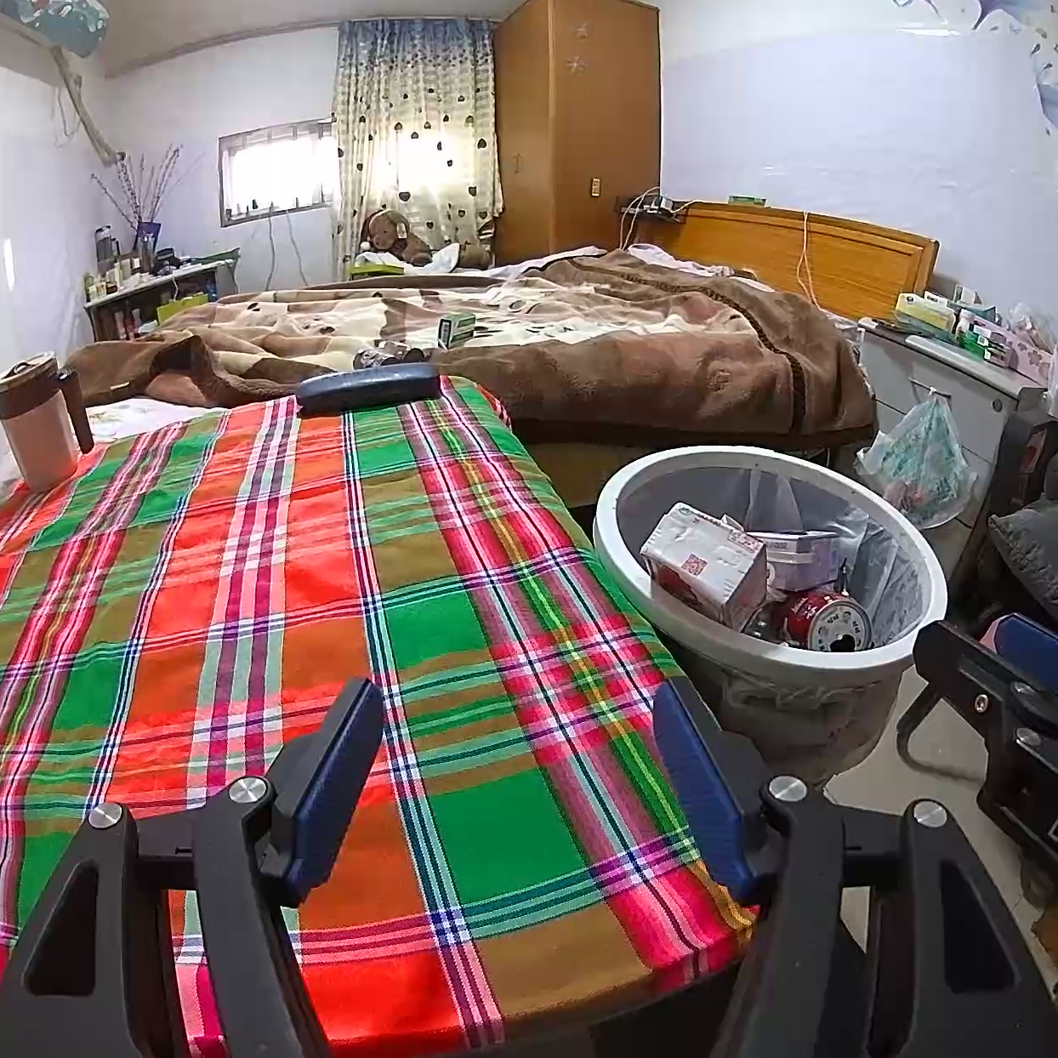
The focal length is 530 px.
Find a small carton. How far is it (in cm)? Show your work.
Position in the image: (709, 564)
Endpoints: (686, 602), (731, 528)
Size in the image = √((731 - 686)² + (602 - 528)²) = 87 px
Real size ≈ 3.9 cm
Depth = focal length × real size / size in the image = 530 × 3.9 / 87 = 23.8 cm
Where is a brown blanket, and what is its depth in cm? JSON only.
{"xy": [611, 349], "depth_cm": 79.6}
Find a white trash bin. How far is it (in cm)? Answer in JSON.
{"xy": [814, 710], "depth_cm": 21.8}
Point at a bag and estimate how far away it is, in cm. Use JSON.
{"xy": [918, 469], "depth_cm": 77.3}
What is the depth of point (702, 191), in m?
1.66
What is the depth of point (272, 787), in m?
0.07
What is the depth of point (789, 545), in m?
0.31
